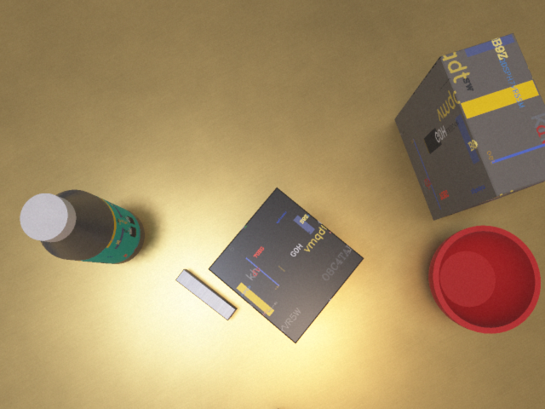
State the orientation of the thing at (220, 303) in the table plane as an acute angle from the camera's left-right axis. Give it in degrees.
~37°
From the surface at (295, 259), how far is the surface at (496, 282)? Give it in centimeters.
~23.1 centimetres
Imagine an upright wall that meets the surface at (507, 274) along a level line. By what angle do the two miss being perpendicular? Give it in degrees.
~60°
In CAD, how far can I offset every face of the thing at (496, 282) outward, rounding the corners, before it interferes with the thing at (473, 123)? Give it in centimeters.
~1.5 centimetres
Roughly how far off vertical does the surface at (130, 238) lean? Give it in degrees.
~0°
